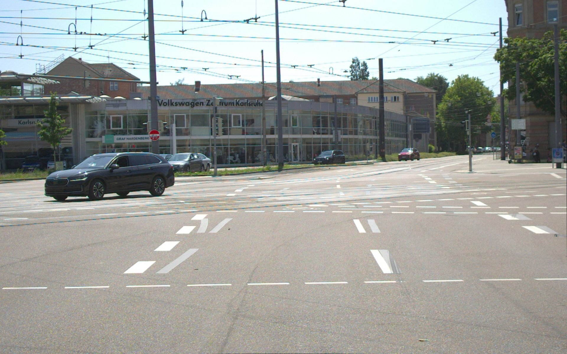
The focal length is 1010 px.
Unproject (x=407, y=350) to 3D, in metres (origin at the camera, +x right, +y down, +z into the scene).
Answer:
(0.98, 1.37, 7.88)

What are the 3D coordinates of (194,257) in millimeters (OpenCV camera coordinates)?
(-1302, 1244, 15076)

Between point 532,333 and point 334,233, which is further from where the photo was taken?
point 334,233

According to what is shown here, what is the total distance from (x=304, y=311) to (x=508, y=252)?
6.64 meters

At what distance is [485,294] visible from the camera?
1114 centimetres

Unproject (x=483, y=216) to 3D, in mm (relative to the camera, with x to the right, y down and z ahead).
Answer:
(4497, 952, 22492)

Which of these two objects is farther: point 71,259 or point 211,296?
point 71,259

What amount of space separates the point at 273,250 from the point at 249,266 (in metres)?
2.15

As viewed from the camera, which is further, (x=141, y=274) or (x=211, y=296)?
(x=141, y=274)

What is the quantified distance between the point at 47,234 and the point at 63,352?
11115 millimetres

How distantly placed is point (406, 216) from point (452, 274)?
992 centimetres

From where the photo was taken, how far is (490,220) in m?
21.8

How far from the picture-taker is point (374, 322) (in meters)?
9.16

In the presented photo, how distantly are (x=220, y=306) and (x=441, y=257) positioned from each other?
562 cm

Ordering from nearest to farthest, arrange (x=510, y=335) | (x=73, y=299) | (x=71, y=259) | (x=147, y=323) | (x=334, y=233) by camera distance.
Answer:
(x=510, y=335)
(x=147, y=323)
(x=73, y=299)
(x=71, y=259)
(x=334, y=233)

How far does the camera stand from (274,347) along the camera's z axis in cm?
805

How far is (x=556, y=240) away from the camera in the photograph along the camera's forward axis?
57.5ft

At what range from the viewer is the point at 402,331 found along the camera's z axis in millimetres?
8696

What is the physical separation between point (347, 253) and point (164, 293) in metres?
4.82

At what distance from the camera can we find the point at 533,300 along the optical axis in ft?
34.9

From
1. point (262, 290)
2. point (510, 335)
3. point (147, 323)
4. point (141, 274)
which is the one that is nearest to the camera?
point (510, 335)

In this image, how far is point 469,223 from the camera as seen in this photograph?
20.9m

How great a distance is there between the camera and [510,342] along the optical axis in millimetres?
8223
